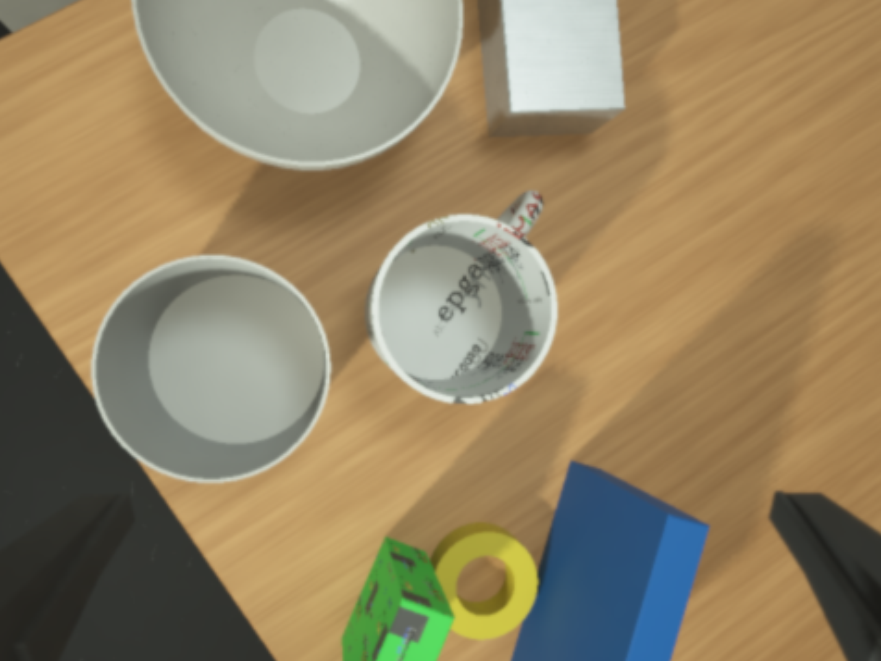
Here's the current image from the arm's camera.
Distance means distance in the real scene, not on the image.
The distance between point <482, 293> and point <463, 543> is 0.133m.
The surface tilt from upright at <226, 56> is 49 degrees.
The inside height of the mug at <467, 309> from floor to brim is 0.081m.
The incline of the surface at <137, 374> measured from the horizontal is 89 degrees.
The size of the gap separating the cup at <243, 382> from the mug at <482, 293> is 0.020m.
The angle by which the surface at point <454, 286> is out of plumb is 90 degrees.
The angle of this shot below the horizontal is 81 degrees.
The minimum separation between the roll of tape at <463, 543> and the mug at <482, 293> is 0.079m.
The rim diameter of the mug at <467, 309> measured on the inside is 0.075m.
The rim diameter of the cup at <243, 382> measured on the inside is 0.088m.
